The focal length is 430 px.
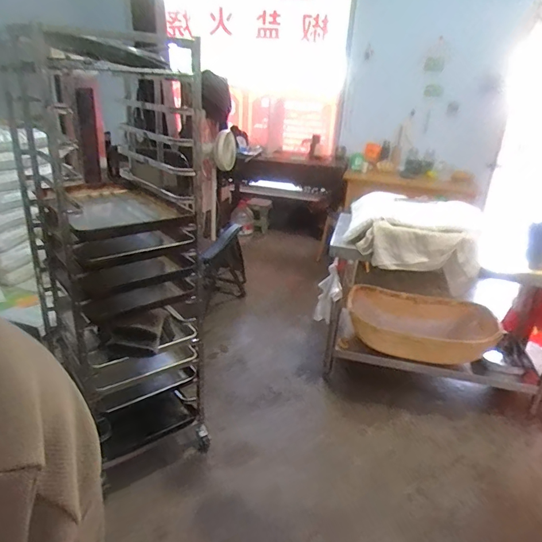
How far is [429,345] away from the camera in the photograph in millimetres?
2510

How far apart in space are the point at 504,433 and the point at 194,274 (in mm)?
1716

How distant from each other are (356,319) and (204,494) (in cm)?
128.0

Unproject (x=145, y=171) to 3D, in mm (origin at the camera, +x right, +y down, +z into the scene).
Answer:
(-518, -411, 1786)

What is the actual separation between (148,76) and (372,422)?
6.235ft

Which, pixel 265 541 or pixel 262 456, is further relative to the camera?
pixel 262 456

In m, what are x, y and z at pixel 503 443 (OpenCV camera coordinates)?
(1.130, 0.837, 2.099)

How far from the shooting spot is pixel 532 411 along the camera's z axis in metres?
2.161

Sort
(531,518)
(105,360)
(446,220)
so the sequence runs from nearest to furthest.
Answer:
(105,360)
(531,518)
(446,220)

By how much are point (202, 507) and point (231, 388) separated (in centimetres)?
82.9

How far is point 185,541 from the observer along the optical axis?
5.183ft

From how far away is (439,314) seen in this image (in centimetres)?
244.1

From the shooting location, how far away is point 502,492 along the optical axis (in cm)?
188.5

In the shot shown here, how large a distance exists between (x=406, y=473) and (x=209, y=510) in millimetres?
871

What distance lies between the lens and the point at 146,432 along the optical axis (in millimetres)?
1863

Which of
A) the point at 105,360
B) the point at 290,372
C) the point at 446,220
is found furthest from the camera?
the point at 290,372

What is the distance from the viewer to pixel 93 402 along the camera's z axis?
1581 millimetres

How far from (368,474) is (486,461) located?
59.6cm

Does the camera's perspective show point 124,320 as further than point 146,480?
No

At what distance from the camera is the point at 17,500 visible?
168 millimetres

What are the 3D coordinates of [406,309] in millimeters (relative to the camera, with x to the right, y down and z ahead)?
(780, 223, 2485)

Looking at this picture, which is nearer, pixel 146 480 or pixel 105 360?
pixel 105 360

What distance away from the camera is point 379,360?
2599 mm
